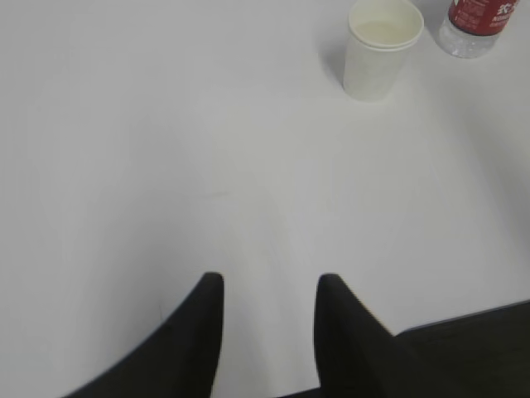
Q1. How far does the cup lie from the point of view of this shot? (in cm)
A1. 38.8 centimetres.

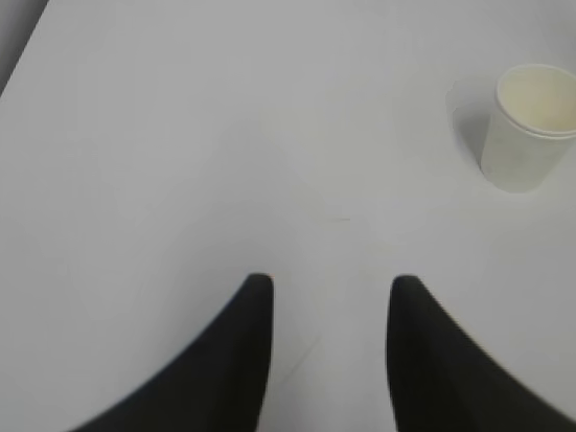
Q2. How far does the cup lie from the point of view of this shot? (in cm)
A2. 41.2 centimetres.

